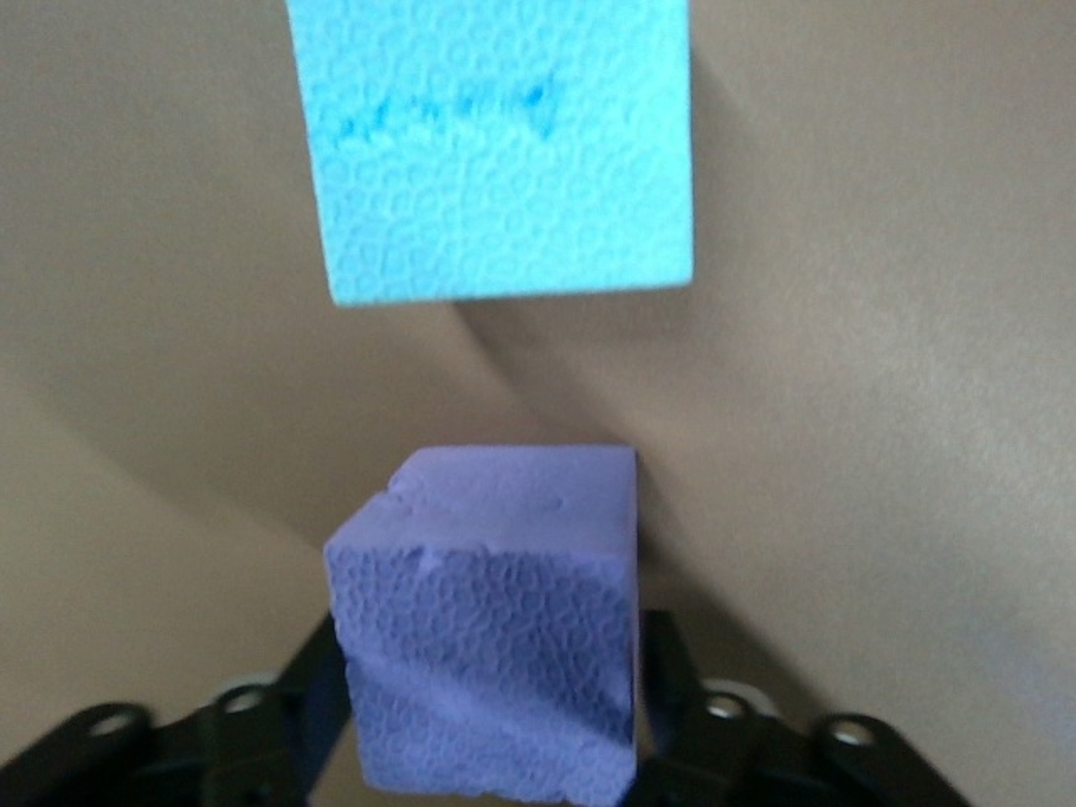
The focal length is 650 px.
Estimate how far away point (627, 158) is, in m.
0.095
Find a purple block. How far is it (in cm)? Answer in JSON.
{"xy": [483, 575], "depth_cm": 11.8}
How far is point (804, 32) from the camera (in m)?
0.140
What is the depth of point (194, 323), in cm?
17.9
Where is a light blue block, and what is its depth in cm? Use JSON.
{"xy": [501, 142], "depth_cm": 9.7}
